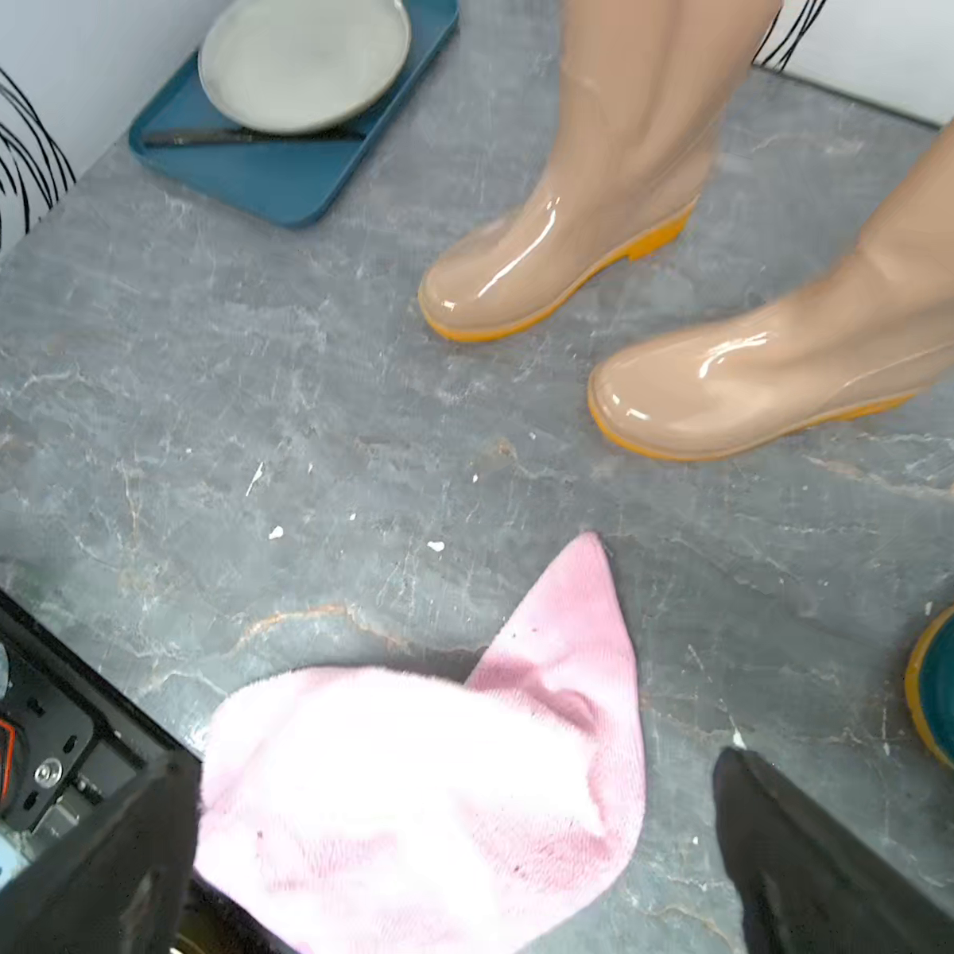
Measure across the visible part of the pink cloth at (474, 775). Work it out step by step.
Actual size ≈ 26.5 cm
Opposite edges: (222, 890), (638, 702)
Size in the image = sqrt((638 - 222)^2 + (890 - 702)^2) = 457 px
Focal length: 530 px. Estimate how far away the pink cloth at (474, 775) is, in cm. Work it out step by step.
Distance = focal length * actual size / size in the image = 530 * 26.5 / 457 = 30.7 cm
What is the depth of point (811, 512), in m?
0.37
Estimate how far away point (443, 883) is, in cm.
30.3
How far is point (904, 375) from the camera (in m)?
0.33
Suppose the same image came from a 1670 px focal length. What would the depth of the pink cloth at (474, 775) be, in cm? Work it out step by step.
Distance = focal length * actual size / size in the image = 1670 * 26.5 / 457 = 96.8 cm
